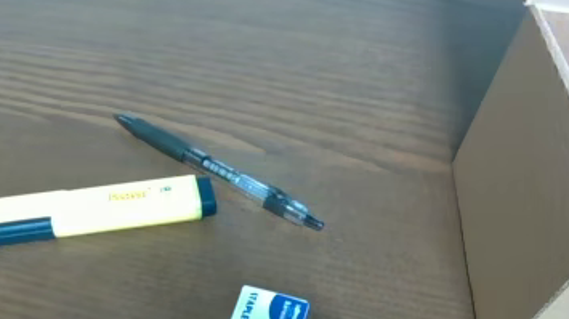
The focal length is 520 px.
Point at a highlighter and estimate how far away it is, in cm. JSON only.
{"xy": [52, 215], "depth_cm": 25.8}
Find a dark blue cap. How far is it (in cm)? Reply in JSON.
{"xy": [24, 231], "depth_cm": 25.6}
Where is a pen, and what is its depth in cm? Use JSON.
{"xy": [276, 201], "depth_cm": 27.9}
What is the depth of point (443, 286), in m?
0.255
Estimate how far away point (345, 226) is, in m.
0.276
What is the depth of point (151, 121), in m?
0.326
